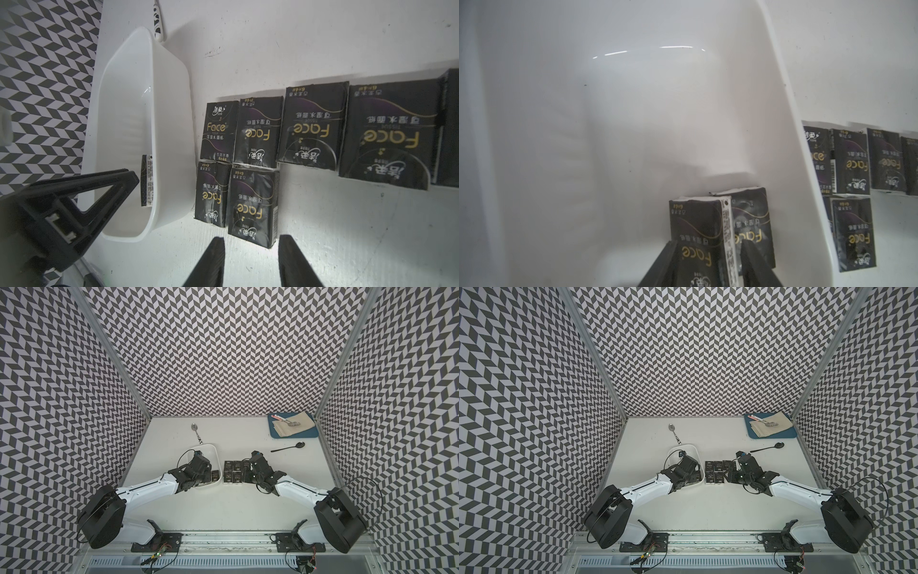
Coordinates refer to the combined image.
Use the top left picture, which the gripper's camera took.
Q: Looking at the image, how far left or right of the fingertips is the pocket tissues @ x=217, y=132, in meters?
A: left 0.03
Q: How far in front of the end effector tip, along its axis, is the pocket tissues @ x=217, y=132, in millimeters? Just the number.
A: 97
